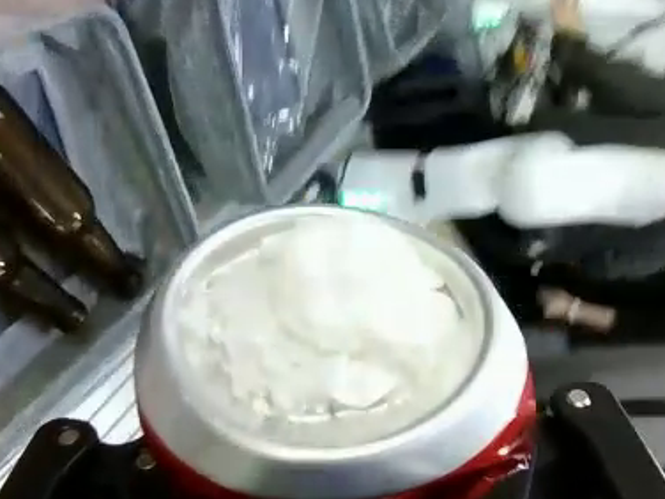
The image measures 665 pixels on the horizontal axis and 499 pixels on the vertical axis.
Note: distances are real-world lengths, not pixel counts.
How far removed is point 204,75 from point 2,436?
0.31 meters

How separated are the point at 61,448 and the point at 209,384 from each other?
0.04 m

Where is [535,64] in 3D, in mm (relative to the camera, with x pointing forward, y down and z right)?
(2386, -719, 811)

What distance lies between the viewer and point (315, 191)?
3.344 ft

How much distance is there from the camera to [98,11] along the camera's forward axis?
40.0 centimetres

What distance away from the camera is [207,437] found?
0.285 ft

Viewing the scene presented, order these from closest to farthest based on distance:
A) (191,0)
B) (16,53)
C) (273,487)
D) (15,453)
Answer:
(273,487) → (15,453) → (16,53) → (191,0)

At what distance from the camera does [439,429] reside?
86 mm

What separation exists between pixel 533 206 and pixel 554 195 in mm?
36

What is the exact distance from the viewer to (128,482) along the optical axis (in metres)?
0.10

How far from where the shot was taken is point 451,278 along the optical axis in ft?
0.35

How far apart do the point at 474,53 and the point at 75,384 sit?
5.930 ft

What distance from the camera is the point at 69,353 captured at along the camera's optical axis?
413 mm

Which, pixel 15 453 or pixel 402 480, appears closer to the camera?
pixel 402 480

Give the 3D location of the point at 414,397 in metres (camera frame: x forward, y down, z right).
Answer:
(0.089, 0.021, 0.012)

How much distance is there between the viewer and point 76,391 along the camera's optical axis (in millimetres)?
384

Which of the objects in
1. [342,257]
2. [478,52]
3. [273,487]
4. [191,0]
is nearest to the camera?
[273,487]

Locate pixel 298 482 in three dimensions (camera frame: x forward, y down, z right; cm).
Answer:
(8.4, 3.2, -0.4)

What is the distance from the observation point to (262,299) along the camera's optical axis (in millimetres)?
101

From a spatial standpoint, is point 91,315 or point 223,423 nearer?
point 223,423

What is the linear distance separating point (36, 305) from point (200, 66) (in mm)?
224

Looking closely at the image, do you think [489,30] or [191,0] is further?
[489,30]

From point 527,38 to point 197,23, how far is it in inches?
81.27
